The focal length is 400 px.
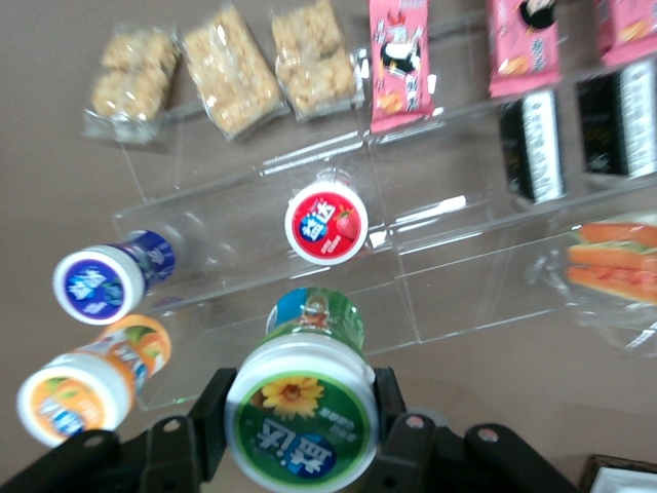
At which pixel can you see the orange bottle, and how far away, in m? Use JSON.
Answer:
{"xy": [74, 391], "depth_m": 0.220}

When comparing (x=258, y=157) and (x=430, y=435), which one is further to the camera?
(x=258, y=157)

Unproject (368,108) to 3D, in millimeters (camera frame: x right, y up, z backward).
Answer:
(35, 139, -394)

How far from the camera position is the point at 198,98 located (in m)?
0.399

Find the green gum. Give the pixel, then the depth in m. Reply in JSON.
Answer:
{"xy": [304, 416], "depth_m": 0.127}

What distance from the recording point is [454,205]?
41.8 cm

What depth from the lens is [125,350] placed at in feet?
0.833

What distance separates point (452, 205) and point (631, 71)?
0.190 metres

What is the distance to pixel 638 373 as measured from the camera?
0.456m

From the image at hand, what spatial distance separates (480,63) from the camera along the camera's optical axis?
385 millimetres

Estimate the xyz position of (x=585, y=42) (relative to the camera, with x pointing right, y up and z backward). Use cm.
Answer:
(24.2, 19.6, -37.5)

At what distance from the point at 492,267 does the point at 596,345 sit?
0.159 m

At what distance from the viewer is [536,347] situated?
45.3 cm

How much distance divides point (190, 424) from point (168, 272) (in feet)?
0.857

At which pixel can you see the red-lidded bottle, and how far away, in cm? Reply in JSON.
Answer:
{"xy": [325, 224], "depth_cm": 25.8}

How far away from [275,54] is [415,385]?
39.4 cm

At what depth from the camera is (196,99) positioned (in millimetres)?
400

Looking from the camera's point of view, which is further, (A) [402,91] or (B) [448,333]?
(B) [448,333]

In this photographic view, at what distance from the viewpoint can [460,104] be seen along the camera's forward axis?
395 millimetres

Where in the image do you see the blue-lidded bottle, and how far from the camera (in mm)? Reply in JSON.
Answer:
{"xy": [101, 282], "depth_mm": 272}
